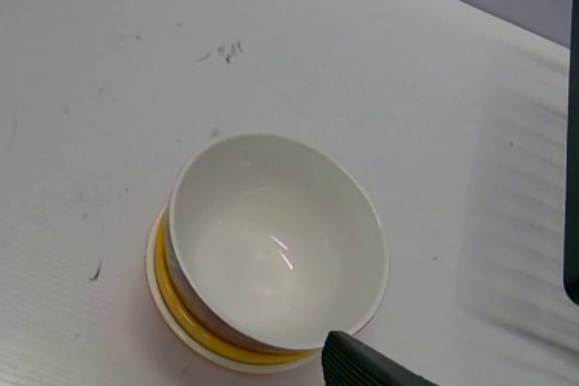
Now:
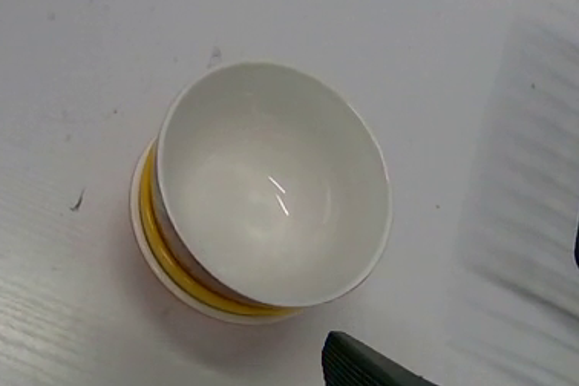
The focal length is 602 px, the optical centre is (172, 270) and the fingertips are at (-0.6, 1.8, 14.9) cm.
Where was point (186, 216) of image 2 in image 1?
[199, 274]
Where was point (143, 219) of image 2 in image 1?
[159, 282]
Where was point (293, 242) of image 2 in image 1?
[300, 294]
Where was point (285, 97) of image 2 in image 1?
[281, 162]
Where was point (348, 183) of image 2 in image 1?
[345, 235]
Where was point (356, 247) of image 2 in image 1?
[358, 292]
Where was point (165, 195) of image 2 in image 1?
[178, 254]
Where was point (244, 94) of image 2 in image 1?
[243, 162]
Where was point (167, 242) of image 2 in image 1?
[183, 300]
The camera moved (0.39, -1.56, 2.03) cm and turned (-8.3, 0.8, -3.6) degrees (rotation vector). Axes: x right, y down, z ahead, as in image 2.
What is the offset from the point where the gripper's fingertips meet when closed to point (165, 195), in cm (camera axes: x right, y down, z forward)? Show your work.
Same point in image 1: (178, 254)
Lens distortion: small
Without the rotation = (178, 254) rotated by (8.3, -0.8, 3.6) degrees = (173, 166)
Shift in y = 166 - 195 = -29 px
Pixels from centre = 166 - 270 = -104 px
Depth = (focal length · move down - pixels from centre · move ahead) / shift = (602 · (-1.56) - (-104) · 2.03) / (-29) = (-939.12 - (-211.12)) / (-29) = -728 / (-29) = 25.1 cm
Right of the camera = (x - centre x) · depth / focal length = (165 - 172) · 25.1 / 602 = -0.3 cm
Down from the camera = (y - centre y) · depth / focal length = (195 - 270) · 25.1 / 602 = -3.1 cm
Offset = (right, down, depth) - fingertips = (-0.3, -3.1, 25.1) - (-0.6, 1.8, 14.9) = (0.3, -4.9, 10.2) cm
Between the fingers? no
